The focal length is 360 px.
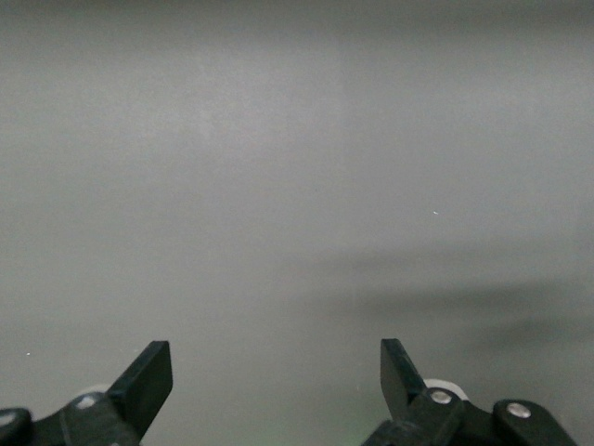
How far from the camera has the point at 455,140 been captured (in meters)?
0.551

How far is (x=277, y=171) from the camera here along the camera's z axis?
22.01 inches

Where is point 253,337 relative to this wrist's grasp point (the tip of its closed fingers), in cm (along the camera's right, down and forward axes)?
(-6.7, 12.3, 43.8)

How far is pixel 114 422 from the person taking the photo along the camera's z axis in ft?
0.305

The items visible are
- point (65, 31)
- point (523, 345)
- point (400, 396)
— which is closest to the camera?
point (400, 396)

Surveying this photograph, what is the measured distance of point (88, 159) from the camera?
55.8 cm

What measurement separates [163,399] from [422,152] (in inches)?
20.19

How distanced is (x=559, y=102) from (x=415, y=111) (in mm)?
218

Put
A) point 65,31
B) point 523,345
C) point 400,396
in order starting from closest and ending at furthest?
1. point 400,396
2. point 65,31
3. point 523,345

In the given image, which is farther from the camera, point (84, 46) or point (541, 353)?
point (541, 353)

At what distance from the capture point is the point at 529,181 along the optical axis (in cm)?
55.9

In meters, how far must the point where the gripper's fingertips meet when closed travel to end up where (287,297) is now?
0.430

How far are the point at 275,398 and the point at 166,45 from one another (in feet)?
1.945

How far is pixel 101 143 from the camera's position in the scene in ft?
1.818

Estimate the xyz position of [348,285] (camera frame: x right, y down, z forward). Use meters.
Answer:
(0.079, 0.096, 0.587)

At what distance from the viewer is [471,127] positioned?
1.796ft

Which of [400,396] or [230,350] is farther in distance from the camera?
[230,350]

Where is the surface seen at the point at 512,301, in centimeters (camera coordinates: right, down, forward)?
(35.2, 12.3, 59.0)

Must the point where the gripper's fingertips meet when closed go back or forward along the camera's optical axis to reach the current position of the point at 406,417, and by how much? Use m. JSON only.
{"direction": "back", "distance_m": 0.064}

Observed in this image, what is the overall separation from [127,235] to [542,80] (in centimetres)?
68.4

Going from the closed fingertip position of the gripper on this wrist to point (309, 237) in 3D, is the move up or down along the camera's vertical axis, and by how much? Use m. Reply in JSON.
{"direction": "up", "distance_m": 0.046}

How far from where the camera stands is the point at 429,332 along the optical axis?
599mm

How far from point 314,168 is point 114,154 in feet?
1.021

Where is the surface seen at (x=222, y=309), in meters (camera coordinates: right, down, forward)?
(-0.128, 0.137, 0.595)

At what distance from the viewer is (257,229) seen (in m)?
0.574

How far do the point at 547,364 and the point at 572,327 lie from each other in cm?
7.5
